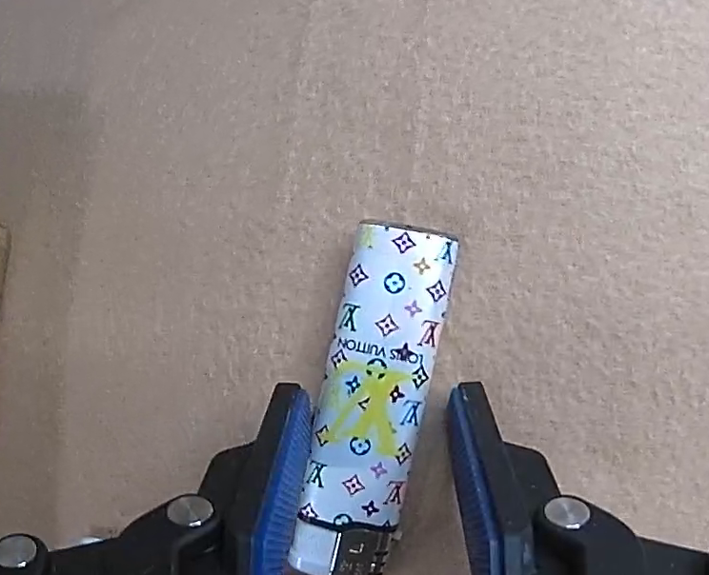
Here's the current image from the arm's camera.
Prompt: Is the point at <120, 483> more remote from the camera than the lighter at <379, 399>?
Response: yep

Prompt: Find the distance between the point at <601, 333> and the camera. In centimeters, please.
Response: 12.1

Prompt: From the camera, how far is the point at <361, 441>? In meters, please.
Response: 0.117

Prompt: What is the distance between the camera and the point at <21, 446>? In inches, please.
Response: 6.6

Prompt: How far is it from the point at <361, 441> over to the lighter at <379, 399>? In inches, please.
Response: 0.4

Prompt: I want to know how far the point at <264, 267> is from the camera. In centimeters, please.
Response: 14.6

